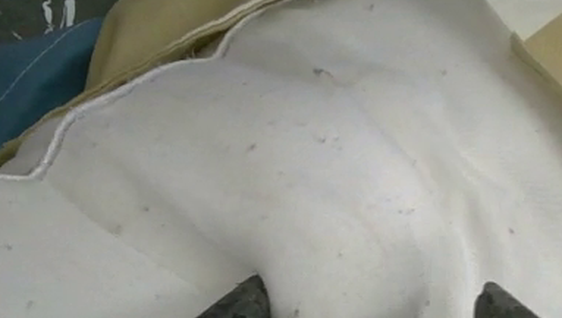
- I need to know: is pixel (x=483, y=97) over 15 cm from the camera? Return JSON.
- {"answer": true}
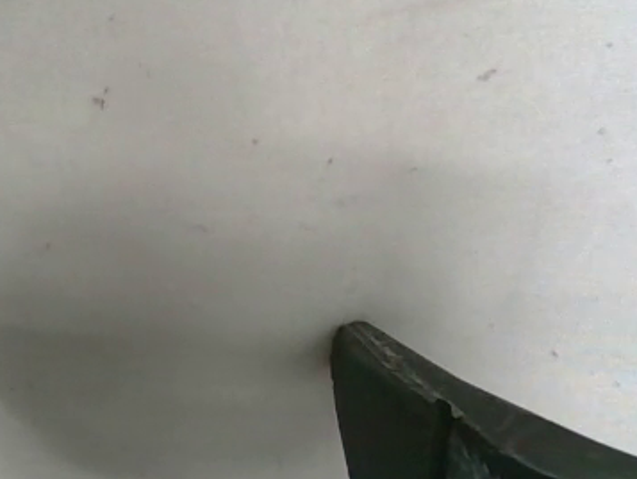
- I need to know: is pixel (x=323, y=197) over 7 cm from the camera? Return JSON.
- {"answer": true}
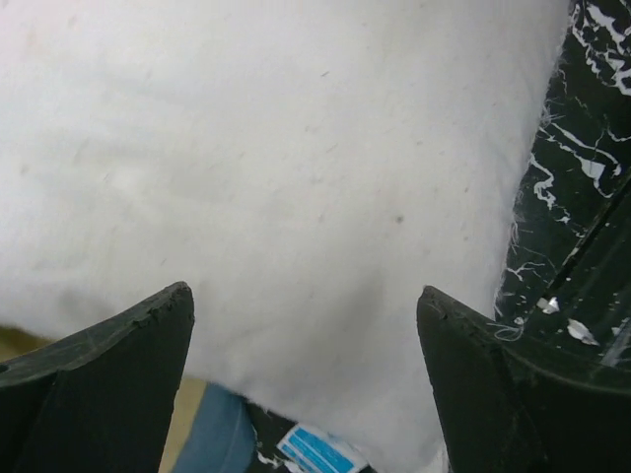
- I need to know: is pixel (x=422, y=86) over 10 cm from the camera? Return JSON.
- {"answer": true}
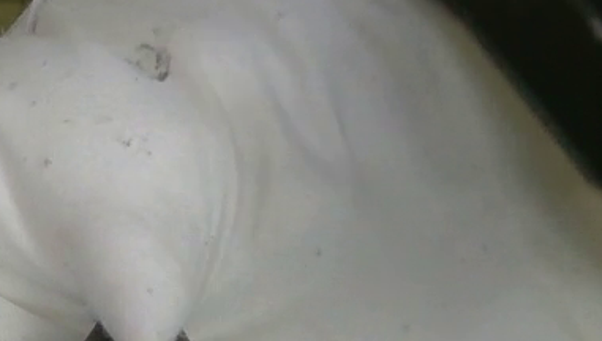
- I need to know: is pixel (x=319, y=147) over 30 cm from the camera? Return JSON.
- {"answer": false}
